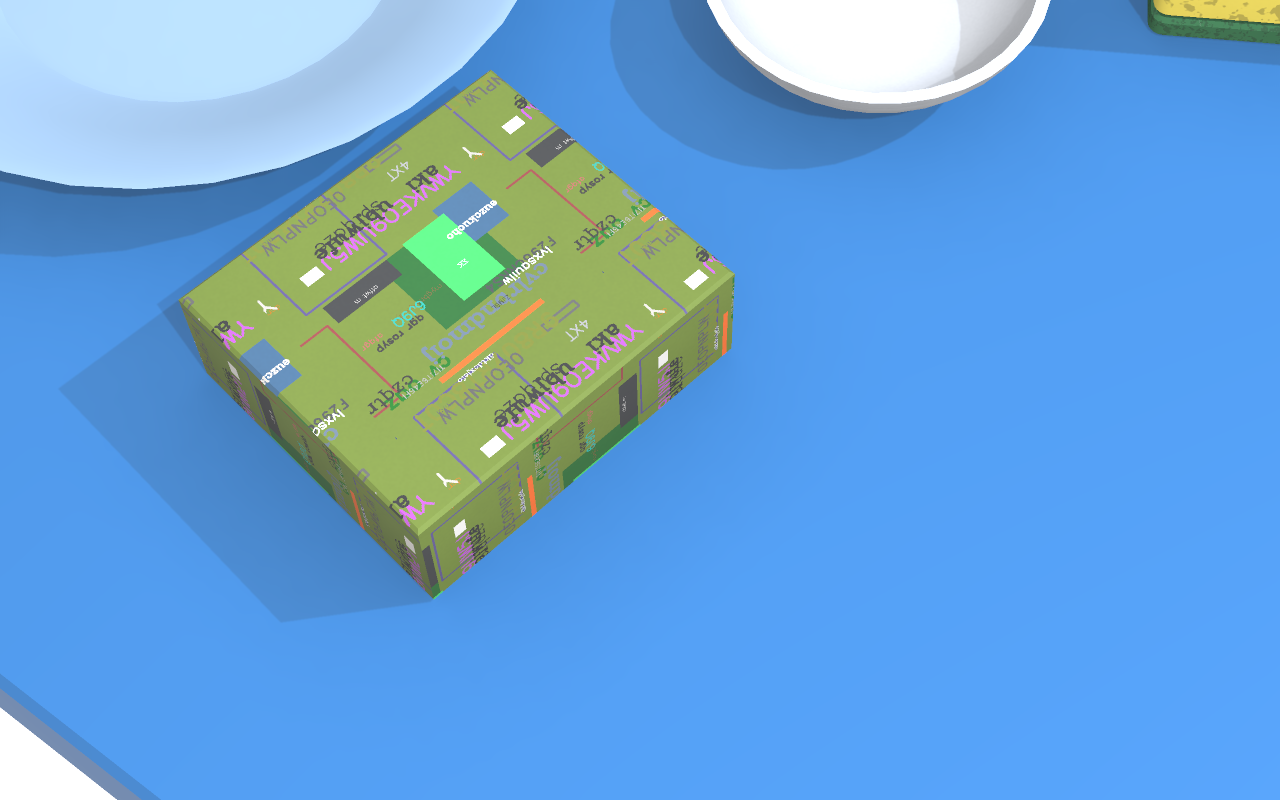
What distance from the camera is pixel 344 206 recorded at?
421 mm

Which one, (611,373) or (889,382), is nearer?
(611,373)

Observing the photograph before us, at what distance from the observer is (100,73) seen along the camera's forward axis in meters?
0.473

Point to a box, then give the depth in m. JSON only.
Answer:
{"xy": [462, 327], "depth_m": 0.405}

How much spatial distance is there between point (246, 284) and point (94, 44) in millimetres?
102

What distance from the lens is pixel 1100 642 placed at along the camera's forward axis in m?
0.402

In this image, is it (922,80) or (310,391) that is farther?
(922,80)

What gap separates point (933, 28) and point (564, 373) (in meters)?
0.140

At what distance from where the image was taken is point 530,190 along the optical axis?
16.61 inches

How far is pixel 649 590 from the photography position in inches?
16.10

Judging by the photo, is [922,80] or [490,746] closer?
[490,746]

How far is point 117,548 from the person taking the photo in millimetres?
416

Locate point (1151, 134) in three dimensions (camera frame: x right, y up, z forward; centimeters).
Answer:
(11.7, 6.1, 46.5)

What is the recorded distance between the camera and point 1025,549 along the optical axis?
16.23 inches

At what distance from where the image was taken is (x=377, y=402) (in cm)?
39.7

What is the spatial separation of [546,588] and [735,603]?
38 mm

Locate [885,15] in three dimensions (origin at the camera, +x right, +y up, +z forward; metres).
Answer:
(0.058, 0.091, 0.478)

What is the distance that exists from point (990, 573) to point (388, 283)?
135mm
